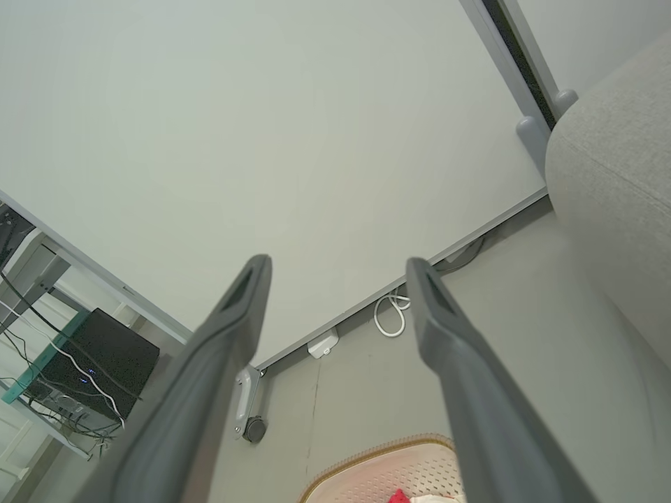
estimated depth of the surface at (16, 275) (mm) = 1025
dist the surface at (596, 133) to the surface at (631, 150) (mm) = 57
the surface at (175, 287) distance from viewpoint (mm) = 881
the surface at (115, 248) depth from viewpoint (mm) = 821
